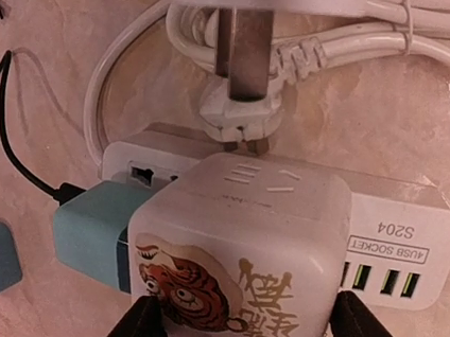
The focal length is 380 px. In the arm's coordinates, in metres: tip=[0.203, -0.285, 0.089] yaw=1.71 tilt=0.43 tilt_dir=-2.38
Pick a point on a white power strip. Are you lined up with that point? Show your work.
White power strip: pixel (405, 233)
Spot straight below the gripper: (245, 311)
Offset right in the image ~ 0.050 m
Offset up in the image ~ 0.003 m
Image right, in the arm's axes = (cos(yaw), sin(yaw)) = (cos(1.71), sin(1.71)) = (-0.139, 0.990)
Image up, in the arm's axes = (-sin(yaw), cos(yaw)) = (-0.990, -0.139)
Move = offset right * image right + offset up * image up = 0.050 * (-0.139, 0.990) + 0.003 * (-0.990, -0.139) = (-0.010, 0.049) m
Goal = tip + move = (0.203, -0.285) + (-0.010, 0.049) = (0.193, -0.236) m
Distance to move = sqrt((-0.010)**2 + 0.049**2) = 0.050 m
Lined up (within 0.02 m)? 0.050 >= 0.02, so no
